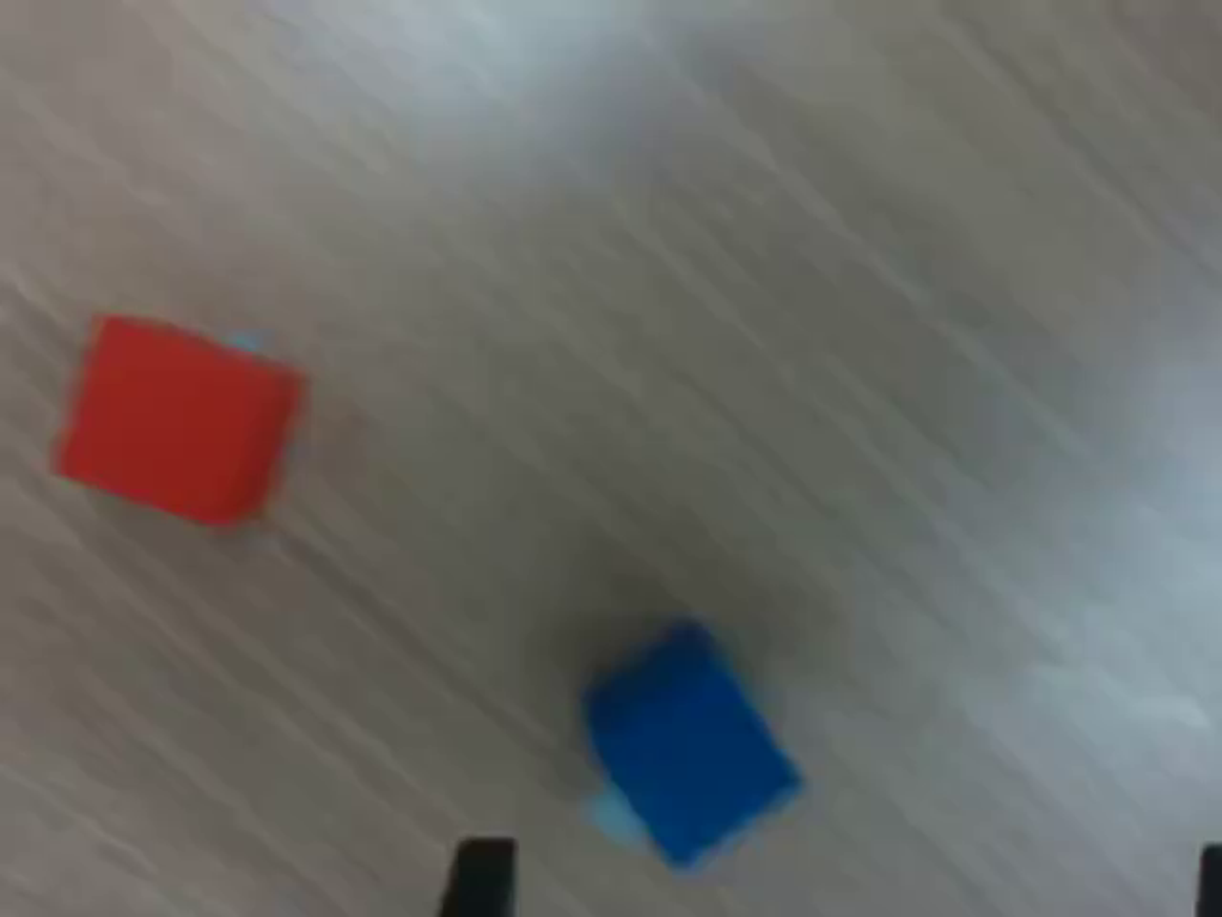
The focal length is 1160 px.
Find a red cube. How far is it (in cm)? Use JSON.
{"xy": [180, 421], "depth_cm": 17.2}
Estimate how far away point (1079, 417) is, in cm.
20.9
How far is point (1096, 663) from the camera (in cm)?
21.4
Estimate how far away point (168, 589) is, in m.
0.200
